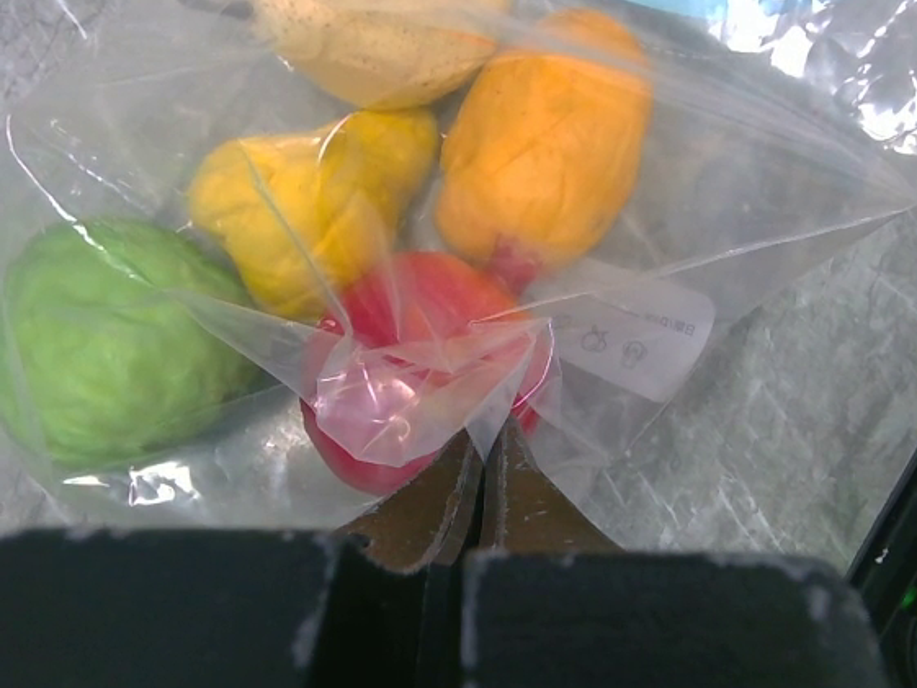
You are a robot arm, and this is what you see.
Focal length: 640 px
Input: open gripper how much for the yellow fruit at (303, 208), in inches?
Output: I'd estimate 2 in.
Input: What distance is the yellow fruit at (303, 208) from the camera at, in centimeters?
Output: About 19 cm from the camera.
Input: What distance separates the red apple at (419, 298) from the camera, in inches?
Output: 8 in or so.
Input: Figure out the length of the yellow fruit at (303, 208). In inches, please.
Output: It measures roughly 3 in.
